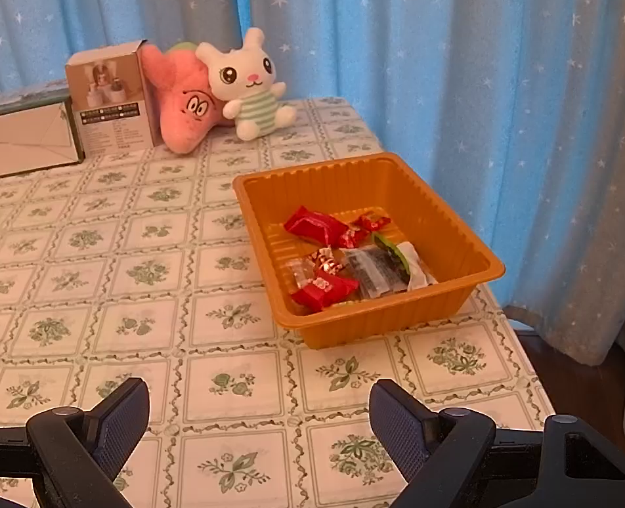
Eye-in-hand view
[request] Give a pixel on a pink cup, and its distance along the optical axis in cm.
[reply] not in view
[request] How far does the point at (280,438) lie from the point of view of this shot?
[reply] 37.3 centimeters
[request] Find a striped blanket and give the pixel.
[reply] no striped blanket in view
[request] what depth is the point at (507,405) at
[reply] 38.7 centimeters
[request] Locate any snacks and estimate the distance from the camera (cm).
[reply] (350,262), 51.8 centimeters
